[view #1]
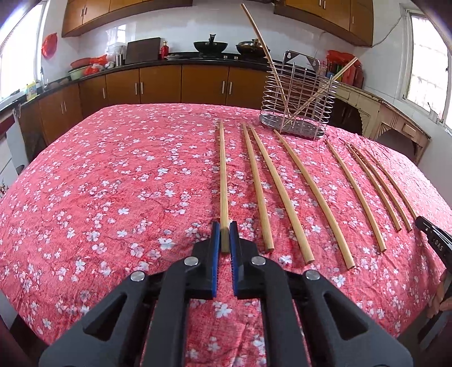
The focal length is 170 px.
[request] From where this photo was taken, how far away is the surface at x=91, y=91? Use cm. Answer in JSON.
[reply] {"result_cm": 111.8}
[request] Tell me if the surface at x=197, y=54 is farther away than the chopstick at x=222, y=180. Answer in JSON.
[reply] {"result": true}
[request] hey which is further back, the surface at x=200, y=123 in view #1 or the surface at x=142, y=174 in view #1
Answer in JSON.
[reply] {"result": "surface at x=200, y=123 in view #1"}
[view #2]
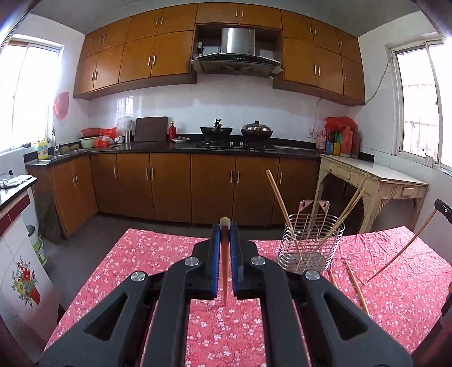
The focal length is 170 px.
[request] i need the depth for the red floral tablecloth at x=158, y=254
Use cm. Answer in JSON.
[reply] {"result_cm": 39.3}
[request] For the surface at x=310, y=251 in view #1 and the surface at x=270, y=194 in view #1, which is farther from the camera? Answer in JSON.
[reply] {"result": "surface at x=270, y=194 in view #1"}
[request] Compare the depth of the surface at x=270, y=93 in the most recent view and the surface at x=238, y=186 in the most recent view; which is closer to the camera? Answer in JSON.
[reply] {"result": "surface at x=238, y=186 in the most recent view"}
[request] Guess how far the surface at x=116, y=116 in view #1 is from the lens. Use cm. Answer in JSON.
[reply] {"result_cm": 31.4}
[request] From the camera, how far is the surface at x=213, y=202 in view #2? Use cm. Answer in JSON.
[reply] {"result_cm": 153.7}
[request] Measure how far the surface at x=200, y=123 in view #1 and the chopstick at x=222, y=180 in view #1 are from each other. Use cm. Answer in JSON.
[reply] {"result_cm": 17.0}
